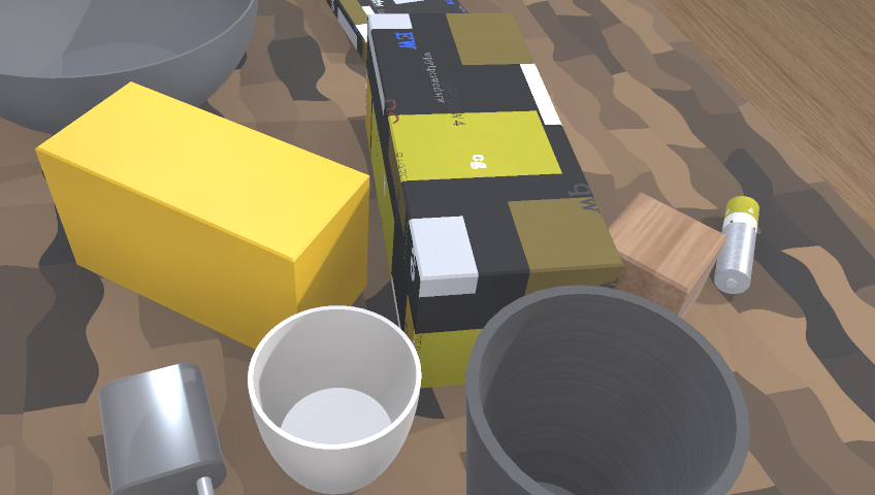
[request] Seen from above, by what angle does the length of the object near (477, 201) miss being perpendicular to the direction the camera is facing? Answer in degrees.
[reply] About 81°.
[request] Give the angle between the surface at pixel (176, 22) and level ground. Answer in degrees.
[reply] About 46°.
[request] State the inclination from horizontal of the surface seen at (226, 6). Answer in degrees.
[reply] About 60°.
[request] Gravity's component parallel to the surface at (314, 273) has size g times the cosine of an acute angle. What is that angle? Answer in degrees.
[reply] About 0°.
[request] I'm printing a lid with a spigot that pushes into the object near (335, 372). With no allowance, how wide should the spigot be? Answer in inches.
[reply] About 1.9 in.
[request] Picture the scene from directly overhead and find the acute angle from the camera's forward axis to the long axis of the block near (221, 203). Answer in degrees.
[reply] About 69°.
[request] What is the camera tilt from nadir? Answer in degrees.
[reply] About 44°.
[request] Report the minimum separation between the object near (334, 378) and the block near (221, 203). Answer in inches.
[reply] About 0.2 in.
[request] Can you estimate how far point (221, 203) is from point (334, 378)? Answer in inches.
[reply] About 2.9 in.
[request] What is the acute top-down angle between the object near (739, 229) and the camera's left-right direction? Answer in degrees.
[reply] About 69°.
